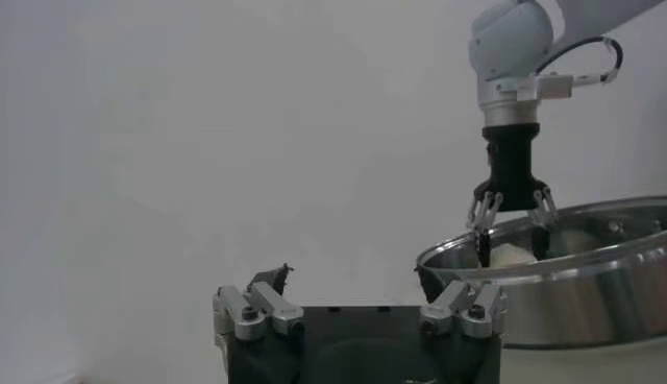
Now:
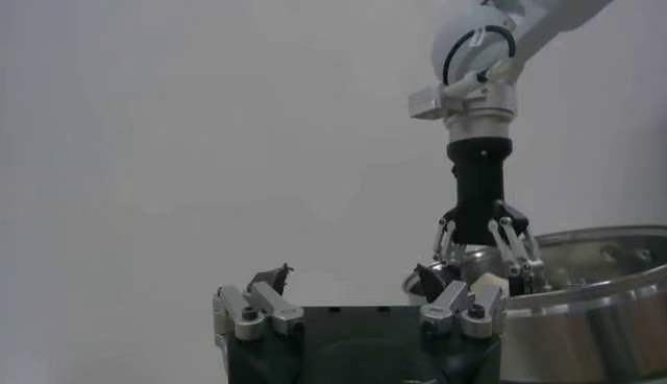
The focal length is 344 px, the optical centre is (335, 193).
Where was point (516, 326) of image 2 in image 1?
[526, 292]
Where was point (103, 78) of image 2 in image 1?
[113, 69]
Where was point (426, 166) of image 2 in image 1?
[434, 147]
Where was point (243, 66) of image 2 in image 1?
[250, 53]
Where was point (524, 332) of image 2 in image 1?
[534, 297]
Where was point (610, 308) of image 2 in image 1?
[619, 271]
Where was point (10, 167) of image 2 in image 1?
[29, 159]
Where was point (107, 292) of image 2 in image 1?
[127, 278]
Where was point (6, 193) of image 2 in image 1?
[27, 185]
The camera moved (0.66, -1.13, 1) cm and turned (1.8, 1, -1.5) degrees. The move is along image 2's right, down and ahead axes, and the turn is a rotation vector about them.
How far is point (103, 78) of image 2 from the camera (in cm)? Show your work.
Same point in image 1: (113, 69)
Lens distortion: small
Corrected for the turn = (113, 69) rotated by (-1.8, -1, 1.5) degrees = (110, 74)
Shift in x = 110 - 103 = 7 px, too small to triangulate
Depth by eye ≈ 63.3 cm
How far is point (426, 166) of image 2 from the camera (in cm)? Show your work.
Same point in image 1: (434, 147)
Lens distortion: small
Corrected for the turn = (434, 147) rotated by (-1.8, -1, 1.5) degrees = (428, 161)
Shift in y = 161 - 166 = -5 px, too small to triangulate
Depth by eye ≈ 70.5 cm
